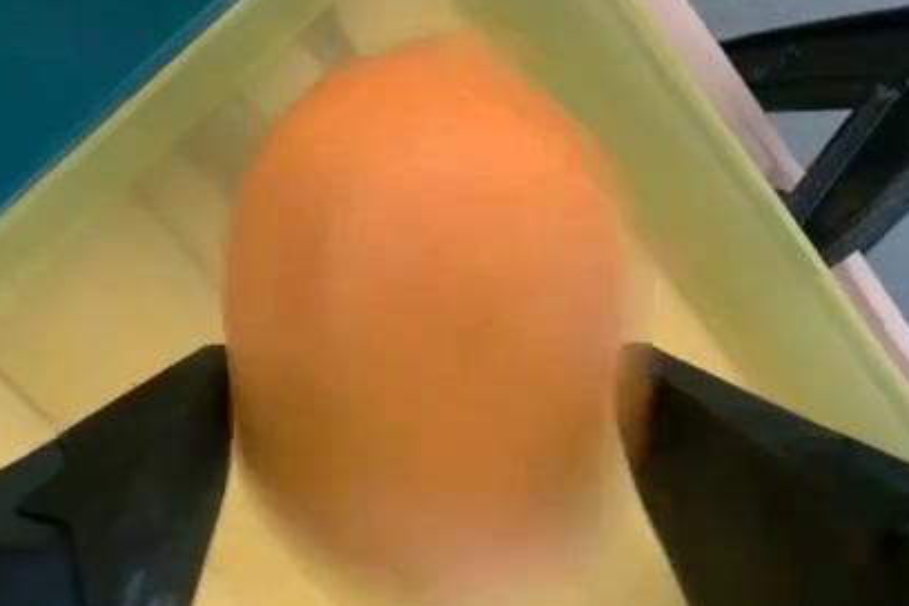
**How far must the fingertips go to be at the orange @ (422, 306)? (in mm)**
roughly 19 millimeters

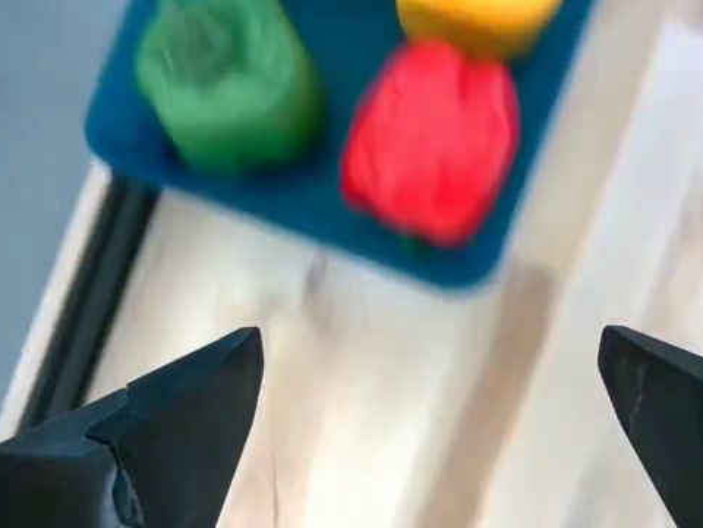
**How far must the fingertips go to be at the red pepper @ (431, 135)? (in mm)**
roughly 103 millimeters

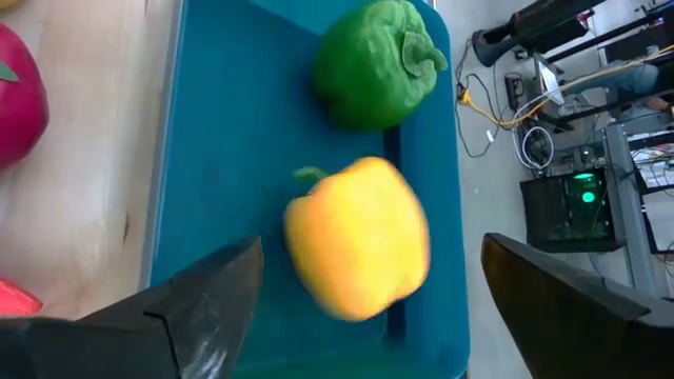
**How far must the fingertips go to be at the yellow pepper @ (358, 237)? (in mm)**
roughly 65 millimeters

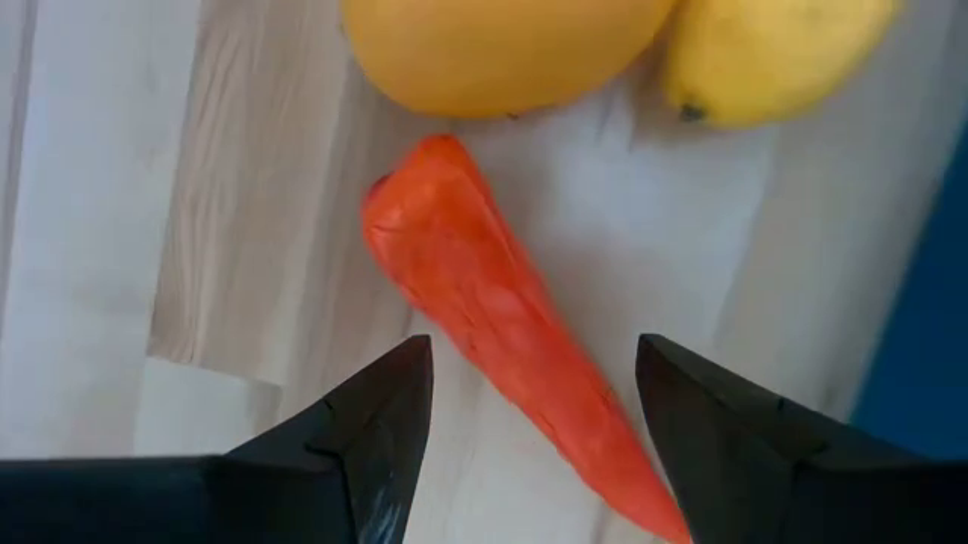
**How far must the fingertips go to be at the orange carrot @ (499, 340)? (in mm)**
roughly 22 millimeters

